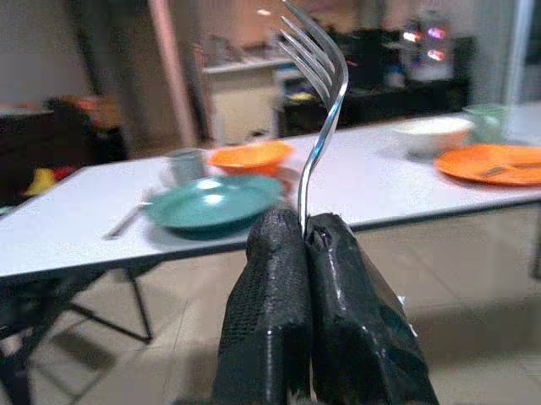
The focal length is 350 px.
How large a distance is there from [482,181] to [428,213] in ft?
0.478

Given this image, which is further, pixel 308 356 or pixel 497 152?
pixel 497 152

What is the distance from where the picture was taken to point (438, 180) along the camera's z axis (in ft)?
1.915

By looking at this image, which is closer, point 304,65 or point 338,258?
point 338,258

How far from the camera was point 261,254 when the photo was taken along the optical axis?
0.071 m

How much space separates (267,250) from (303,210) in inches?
1.32

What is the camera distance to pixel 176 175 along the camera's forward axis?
2.210ft

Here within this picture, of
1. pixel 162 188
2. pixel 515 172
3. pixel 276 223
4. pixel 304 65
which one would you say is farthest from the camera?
pixel 162 188

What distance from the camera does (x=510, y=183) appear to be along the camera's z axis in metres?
0.521

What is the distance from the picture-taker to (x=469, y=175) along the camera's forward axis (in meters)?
0.567

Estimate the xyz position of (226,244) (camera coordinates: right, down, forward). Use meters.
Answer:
(-0.064, 0.057, 0.473)

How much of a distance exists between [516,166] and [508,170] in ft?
0.089

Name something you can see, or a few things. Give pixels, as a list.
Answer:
- fork (337,87)

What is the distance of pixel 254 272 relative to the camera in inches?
2.64

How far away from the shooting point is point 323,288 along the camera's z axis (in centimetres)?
6.5

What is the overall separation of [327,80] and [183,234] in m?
0.430

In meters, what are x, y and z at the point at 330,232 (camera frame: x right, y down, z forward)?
(0.013, 0.007, 0.079)

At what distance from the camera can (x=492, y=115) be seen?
2.357 ft
